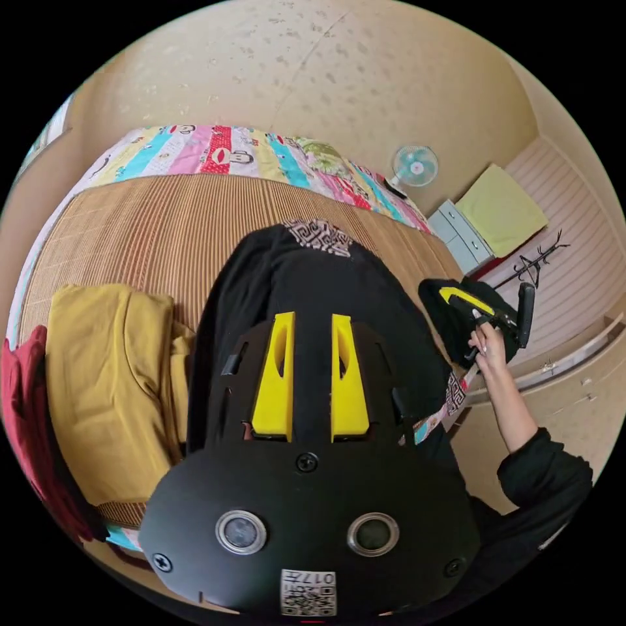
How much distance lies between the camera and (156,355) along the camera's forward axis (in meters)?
0.201

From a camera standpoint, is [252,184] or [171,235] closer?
[171,235]

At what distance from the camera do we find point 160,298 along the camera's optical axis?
0.246m

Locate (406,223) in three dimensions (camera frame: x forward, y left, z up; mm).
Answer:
(1029, -589, 634)

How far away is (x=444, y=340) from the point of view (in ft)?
2.039

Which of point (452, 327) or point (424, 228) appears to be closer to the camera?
point (452, 327)

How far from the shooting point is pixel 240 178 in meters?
0.523

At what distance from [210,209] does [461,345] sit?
0.968m

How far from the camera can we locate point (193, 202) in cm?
39.5

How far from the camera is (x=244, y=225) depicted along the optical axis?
1.440ft

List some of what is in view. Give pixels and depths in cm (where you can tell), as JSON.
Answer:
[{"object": "folded yellow garment", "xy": [104, 378]}, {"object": "black long sleeve", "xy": [326, 280]}, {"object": "white cabinet", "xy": [456, 235], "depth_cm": 180.6}]

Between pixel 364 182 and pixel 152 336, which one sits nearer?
pixel 152 336

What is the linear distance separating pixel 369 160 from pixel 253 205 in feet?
4.948

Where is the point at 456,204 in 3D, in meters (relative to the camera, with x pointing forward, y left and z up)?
(1.768, -1.904, 1.571)

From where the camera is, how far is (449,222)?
1.836 m

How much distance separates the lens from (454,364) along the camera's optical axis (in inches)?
24.13

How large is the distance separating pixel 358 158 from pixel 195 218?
63.16 inches

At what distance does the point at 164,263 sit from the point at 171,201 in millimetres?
249
